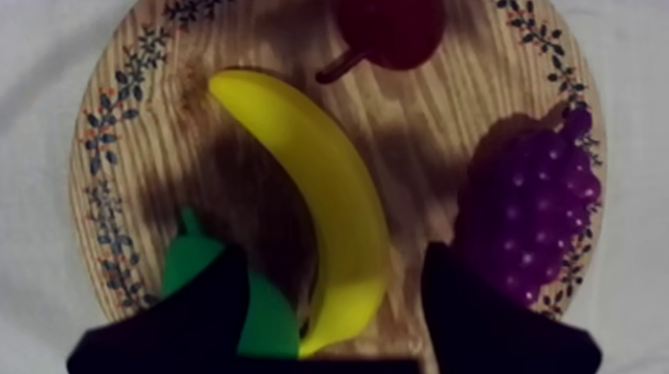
[INFO] the yellow banana near 324,227 distance to camera: 6.7 in
[INFO] the small red fruit near 393,24 depth from viewpoint: 6.1 in
[INFO] depth of the round wooden board near 126,175: 6.9 in
[INFO] the spot at pixel 572,219 or the spot at pixel 553,121 farther away: the spot at pixel 553,121
[INFO] depth at the spot at pixel 372,123: 7.8 in
[INFO] front-most of the spot at pixel 554,289, the spot at pixel 432,38: the spot at pixel 432,38
[INFO] est. distance the round wooden board near 126,175 to the spot at pixel 553,121: 9.0 in
[INFO] camera depth of the spot at pixel 142,91: 6.7 in
